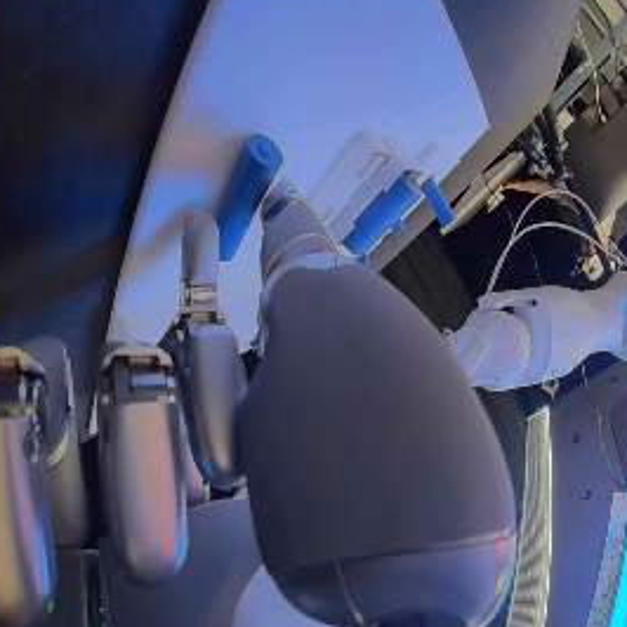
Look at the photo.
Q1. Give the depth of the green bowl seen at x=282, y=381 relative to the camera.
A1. not in view

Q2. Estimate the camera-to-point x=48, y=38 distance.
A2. 4.1cm

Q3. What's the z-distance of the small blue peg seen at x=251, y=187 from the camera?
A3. 10.8cm

